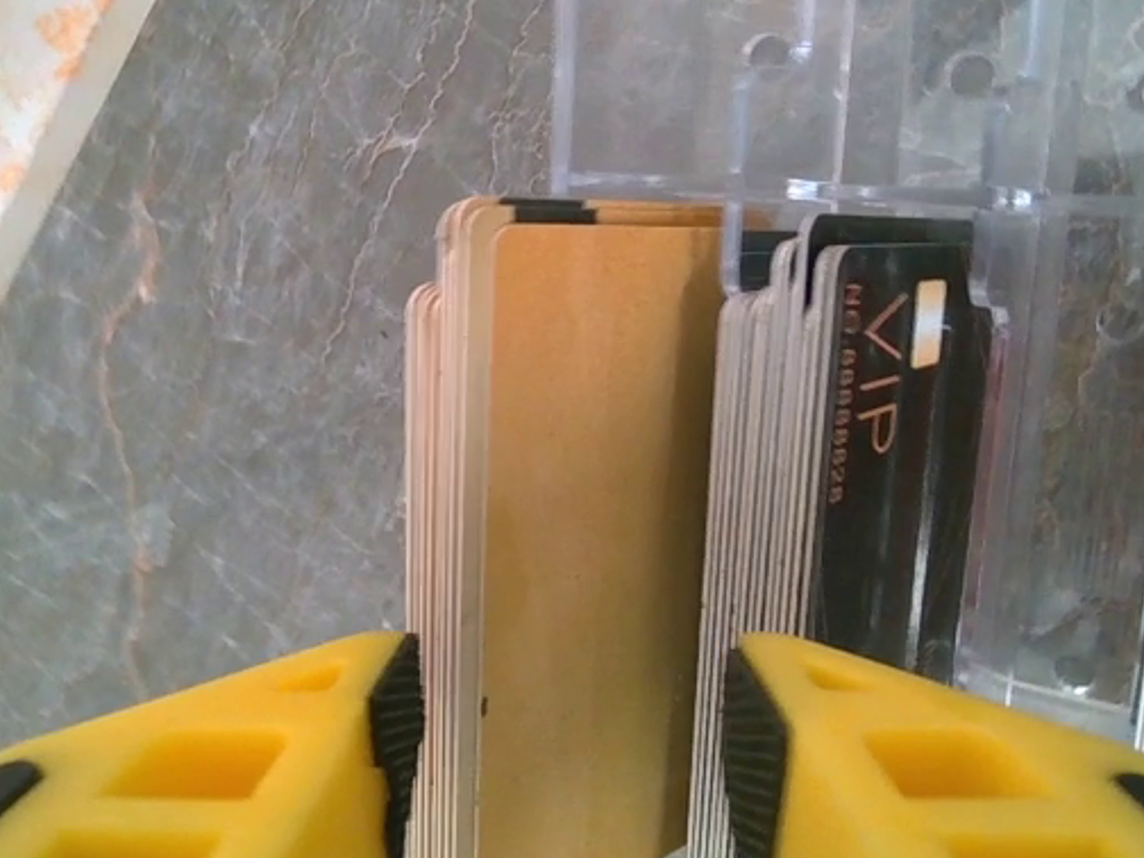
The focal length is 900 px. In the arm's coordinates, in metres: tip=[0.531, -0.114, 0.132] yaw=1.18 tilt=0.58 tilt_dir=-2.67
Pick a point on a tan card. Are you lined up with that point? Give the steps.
Tan card: at (593, 545)
Where the gripper would land: (613, 633)
Error right in the image ~ -0.001 m
Error up in the image ~ 0.011 m
Image right, in the arm's axes = (cos(yaw), sin(yaw)) = (cos(1.18), sin(1.18)) = (0.381, 0.925)
Image up, in the arm's axes = (-sin(yaw), cos(yaw)) = (-0.925, 0.381)
Move = error right * image right + error up * image up = -0.001 * (0.381, 0.925) + 0.011 * (-0.925, 0.381) = (-0.011, 0.003) m
Target = tip + move = (0.531, -0.114) + (-0.011, 0.003) = (0.520, -0.111) m
Length of the move = sqrt((-0.011)**2 + 0.003**2) = 0.011 m
Lined up (within 0.02 m)? 0.011 < 0.02, so yes
